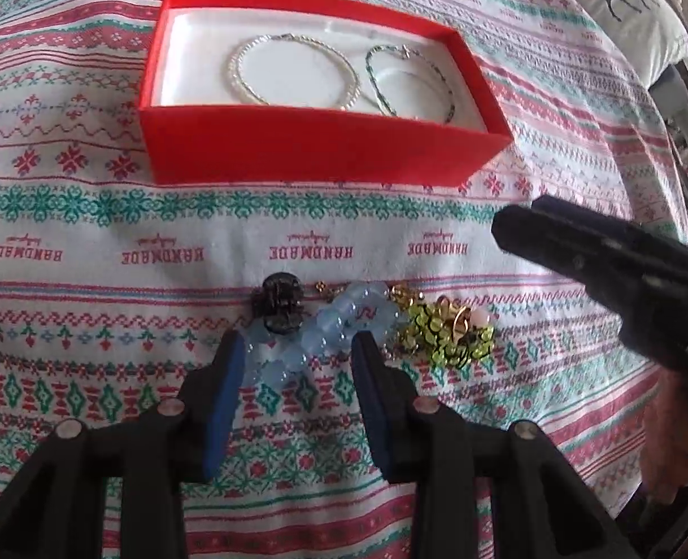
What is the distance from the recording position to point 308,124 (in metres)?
0.125

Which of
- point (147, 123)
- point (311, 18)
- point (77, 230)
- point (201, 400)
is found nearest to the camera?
point (201, 400)

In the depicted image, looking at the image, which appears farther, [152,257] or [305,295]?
[305,295]

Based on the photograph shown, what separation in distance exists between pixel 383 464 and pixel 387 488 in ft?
0.284

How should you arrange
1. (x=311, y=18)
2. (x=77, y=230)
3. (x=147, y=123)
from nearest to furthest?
(x=147, y=123) < (x=77, y=230) < (x=311, y=18)

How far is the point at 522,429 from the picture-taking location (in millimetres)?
75

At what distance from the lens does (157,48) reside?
10.7 centimetres

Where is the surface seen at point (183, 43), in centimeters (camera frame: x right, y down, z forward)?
(-7.3, -11.2, 12.4)

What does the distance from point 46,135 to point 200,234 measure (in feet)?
0.337

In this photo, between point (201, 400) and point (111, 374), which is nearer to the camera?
point (201, 400)

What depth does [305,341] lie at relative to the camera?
0.141 metres

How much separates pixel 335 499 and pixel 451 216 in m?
0.157

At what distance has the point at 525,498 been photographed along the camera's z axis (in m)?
0.054

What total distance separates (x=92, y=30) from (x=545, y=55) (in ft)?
1.552

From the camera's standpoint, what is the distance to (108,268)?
12.6cm

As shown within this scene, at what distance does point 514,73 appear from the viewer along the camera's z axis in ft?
0.886

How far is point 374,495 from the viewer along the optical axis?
0.137 metres

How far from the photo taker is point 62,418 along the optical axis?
0.103m

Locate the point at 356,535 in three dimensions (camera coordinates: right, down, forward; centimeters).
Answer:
(1.0, 11.5, 12.5)

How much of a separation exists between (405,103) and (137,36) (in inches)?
6.77

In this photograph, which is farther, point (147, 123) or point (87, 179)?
point (87, 179)

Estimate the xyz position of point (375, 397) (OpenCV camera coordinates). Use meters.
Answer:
(0.009, 0.032, 0.092)

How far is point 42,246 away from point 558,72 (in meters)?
0.522
